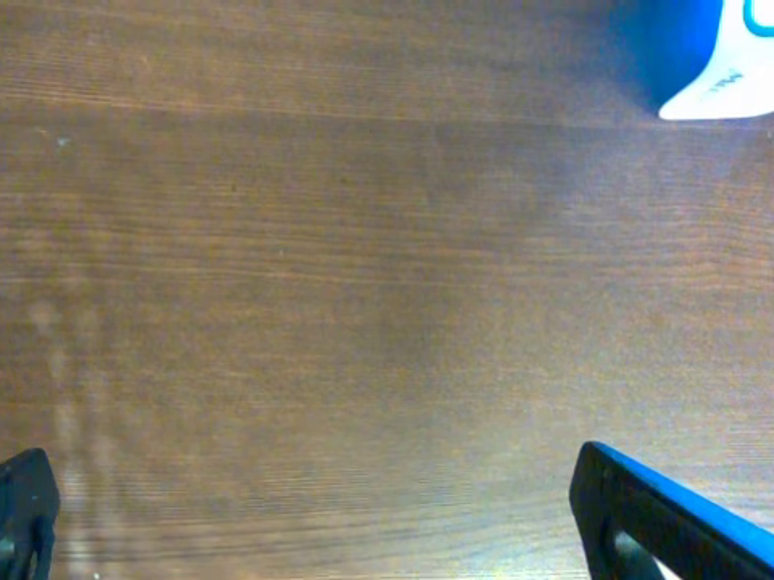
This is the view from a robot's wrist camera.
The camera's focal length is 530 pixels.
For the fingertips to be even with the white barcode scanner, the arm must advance 9.7 inches.
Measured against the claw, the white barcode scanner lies right.
